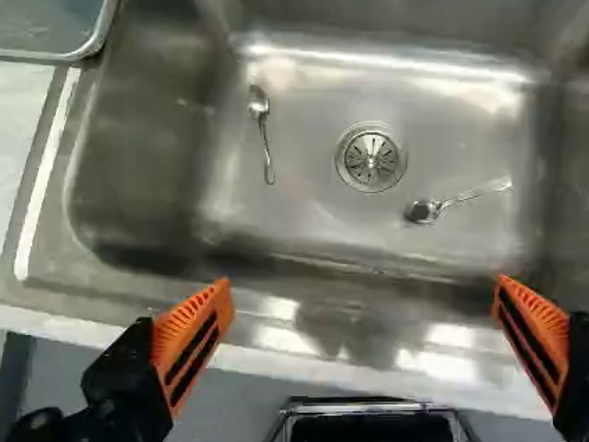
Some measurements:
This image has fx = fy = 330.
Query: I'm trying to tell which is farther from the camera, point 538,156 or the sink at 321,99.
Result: Between point 538,156 and the sink at 321,99, the greater distance from the camera belongs to the sink at 321,99.
